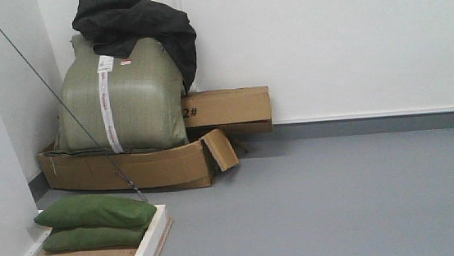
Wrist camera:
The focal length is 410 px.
The green sack at (78, 210) is approximately 0.13m in width.
The overall length of the green sack at (78, 210) works out to 0.45m.
Relative to the camera, the green sack at (78, 210) sits at a depth of 1.63m.
